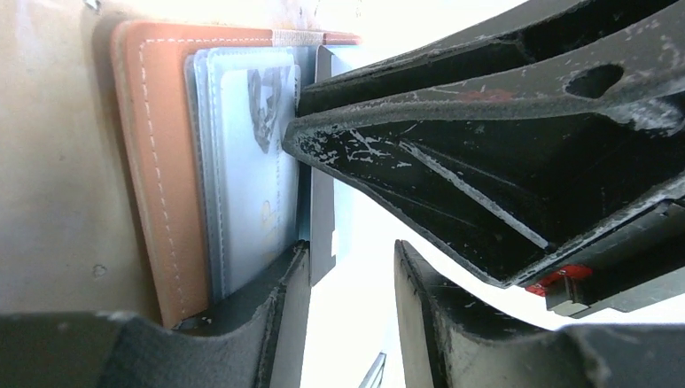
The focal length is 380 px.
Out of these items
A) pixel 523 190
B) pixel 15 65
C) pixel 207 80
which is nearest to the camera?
pixel 15 65

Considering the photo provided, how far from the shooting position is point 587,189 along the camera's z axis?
0.292 ft

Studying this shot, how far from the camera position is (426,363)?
0.253 feet

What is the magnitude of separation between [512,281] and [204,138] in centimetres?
9.3

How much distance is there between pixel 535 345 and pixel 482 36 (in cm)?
8.3

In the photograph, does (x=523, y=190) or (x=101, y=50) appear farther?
(x=523, y=190)

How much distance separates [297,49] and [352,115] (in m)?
0.034

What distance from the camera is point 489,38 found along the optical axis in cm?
9.6

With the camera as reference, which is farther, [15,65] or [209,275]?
[209,275]

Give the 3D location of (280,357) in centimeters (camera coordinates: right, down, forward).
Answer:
(-1.3, 3.6, 8.3)

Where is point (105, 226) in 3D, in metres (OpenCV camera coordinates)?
(-0.046, 0.006, 0.074)

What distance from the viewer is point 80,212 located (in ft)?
0.225

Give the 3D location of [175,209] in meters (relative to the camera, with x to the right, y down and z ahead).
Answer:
(-0.035, 0.003, 0.081)

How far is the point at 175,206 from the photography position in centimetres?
8.1

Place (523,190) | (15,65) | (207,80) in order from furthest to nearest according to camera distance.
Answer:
(523,190) → (207,80) → (15,65)

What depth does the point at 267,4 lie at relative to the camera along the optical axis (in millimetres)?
121

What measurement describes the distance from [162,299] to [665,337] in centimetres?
8.7

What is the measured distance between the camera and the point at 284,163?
12.0cm

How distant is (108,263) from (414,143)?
0.245 ft

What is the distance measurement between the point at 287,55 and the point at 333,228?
0.074 meters

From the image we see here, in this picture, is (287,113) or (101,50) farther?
(287,113)

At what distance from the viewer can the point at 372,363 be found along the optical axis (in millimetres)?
539

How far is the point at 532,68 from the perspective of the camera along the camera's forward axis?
80 millimetres
